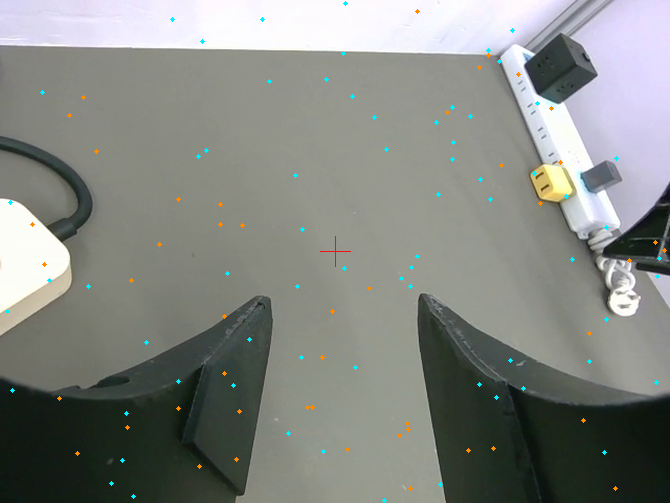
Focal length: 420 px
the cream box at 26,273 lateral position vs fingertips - left: 14.3 cm
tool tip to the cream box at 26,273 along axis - 3.1 cm
